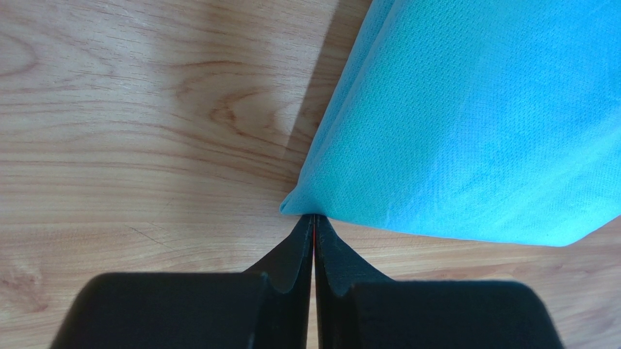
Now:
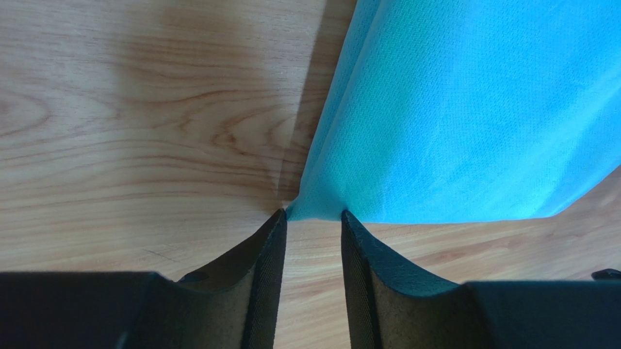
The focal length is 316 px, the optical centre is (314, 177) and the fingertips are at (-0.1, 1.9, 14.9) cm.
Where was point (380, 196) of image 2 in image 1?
[384, 199]
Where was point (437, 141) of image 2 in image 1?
[453, 143]
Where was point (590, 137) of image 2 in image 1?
[614, 162]
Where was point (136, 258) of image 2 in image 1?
[116, 233]
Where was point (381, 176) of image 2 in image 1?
[388, 177]
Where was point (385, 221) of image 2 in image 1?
[386, 228]
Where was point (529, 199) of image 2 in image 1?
[542, 223]
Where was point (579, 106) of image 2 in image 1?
[610, 124]
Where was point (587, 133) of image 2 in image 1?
[612, 157]
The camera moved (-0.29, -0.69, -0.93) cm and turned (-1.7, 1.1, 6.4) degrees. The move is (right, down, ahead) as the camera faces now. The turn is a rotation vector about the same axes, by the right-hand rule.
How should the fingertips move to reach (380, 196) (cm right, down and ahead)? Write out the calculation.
Same point in image 1: (384, 199)
Lens distortion: small
Corrected for the turn = (384, 199) rotated by (1.7, -1.1, -6.4) degrees = (379, 182)
Shift in y = 182 - 196 = -14 px
Pixels from centre = 182 - 177 = 5 px
Depth = (focal length × move down - pixels from centre × move ahead) / shift = (316 × (-0.69) - 5 × (-0.93)) / (-14) = (-218.04 - (-4.65)) / (-14) = -213.39 / (-14) = 15.2 cm
Right of the camera = (x - centre x) × depth / focal length = (380 - 314) × 15.2 / 316 = 3.2 cm
Down from the camera = (y - centre y) × depth / focal length = (196 - 177) × 15.2 / 316 = 0.9 cm
Offset = (right, down, depth) - fingertips = (3.2, 0.9, 15.2) - (-0.1, 1.9, 14.9) = (3.3, -1.0, 0.3) cm
Would the fingertips close on that exact spot? maybe
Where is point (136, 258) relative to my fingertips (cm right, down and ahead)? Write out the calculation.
Same point in image 1: (116, 233)
Lens distortion: small
Corrected for the turn = (116, 233) rotated by (1.7, -1.1, -6.4) degrees = (116, 246)
Shift in x = 116 - 136 = -20 px
Pixels from centre = 116 - 314 = -198 px
Depth = (focal length × move right - pixels from centre × move ahead) / shift = (316 × (-0.29) - (-198) × (-0.93)) / (-20) = (-91.64 - 184.14) / (-20) = -275.78 / (-20) = 13.8 cm
Right of the camera = (x - centre x) × depth / focal length = (136 - 314) × 13.8 / 316 = -7.8 cm
Down from the camera = (y - centre y) × depth / focal length = (258 - 177) × 13.8 / 316 = 3.5 cm
Offset = (right, down, depth) - fingertips = (-7.8, 3.5, 13.8) - (-0.1, 1.9, 14.9) = (-7.7, 1.6, -1.1) cm
Would the fingertips close on that exact spot? no
